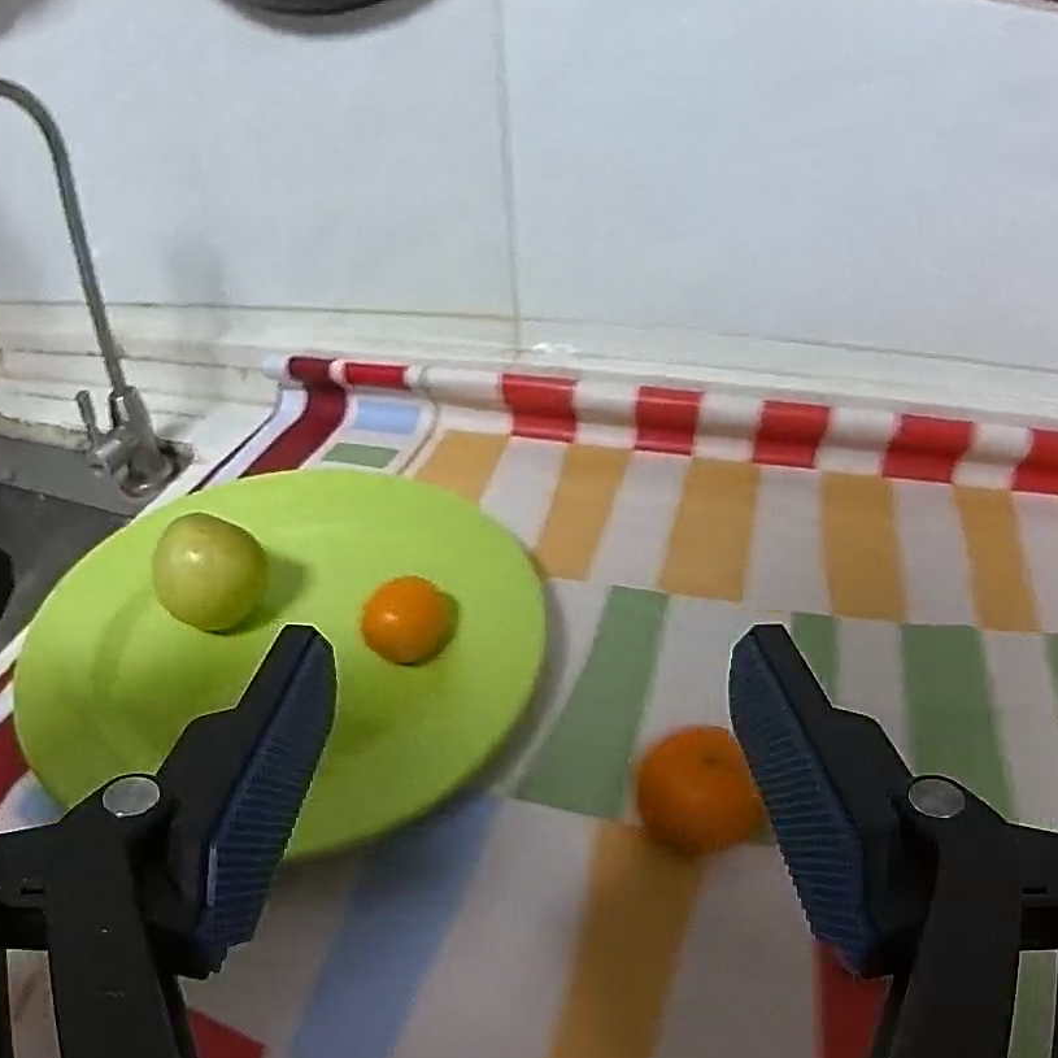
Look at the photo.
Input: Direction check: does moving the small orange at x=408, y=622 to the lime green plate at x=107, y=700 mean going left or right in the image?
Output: left
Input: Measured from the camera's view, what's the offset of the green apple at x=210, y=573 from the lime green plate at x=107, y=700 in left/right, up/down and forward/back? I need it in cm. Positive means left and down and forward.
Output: (-4.1, -5.1, 2.4)
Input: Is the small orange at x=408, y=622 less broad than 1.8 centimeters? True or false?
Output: false
